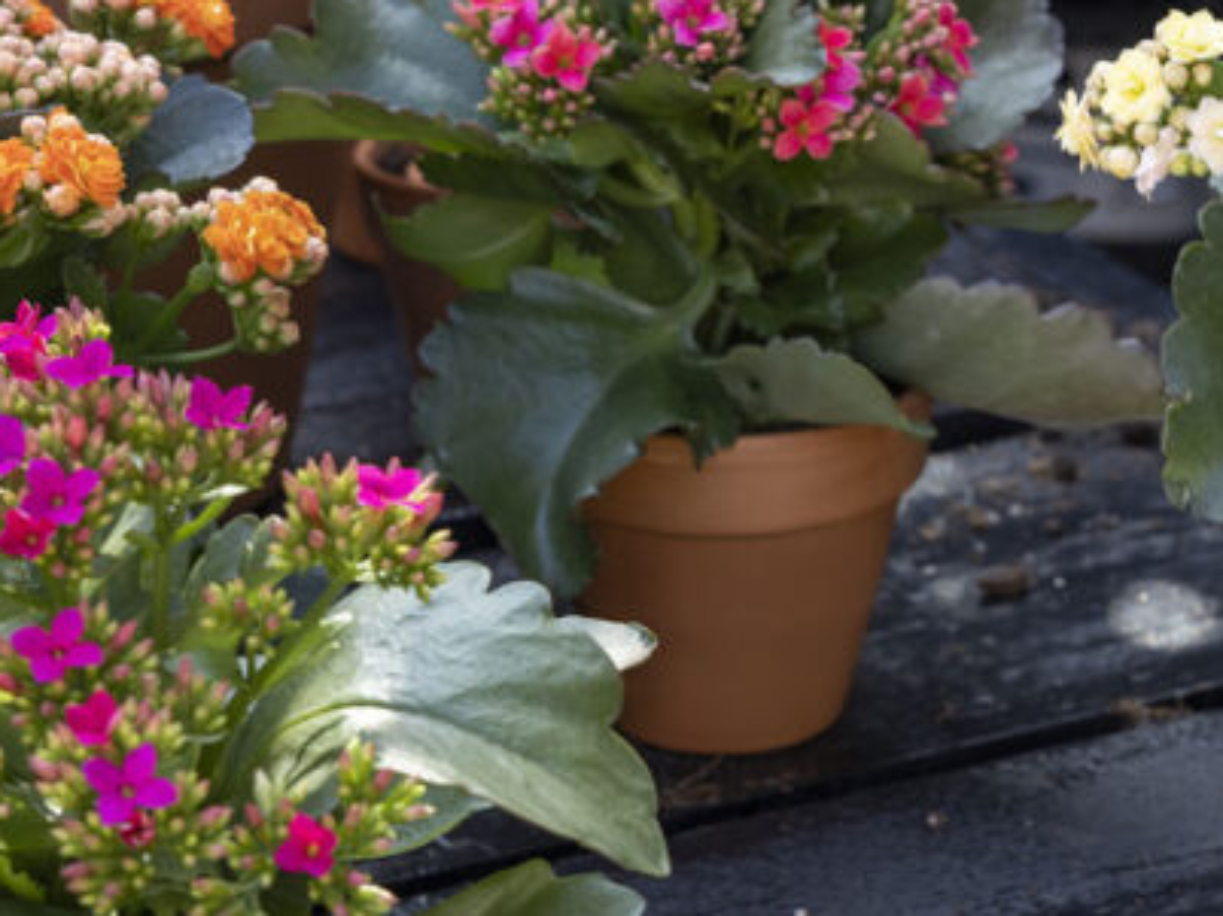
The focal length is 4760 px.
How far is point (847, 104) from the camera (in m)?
1.22
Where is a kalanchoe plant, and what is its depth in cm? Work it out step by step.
Location: (701, 165)
Edges: (263, 129), (1075, 211)
Size in pixels = √((1075 − 263)² + (211 − 129)²) = 816 px
Real size ≈ 21.5 cm
Depth = focal length × real size ÷ size in pixels = 4760 × 21.5 ÷ 816 = 125.4 cm
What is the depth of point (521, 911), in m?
1.04
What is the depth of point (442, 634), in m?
1.04
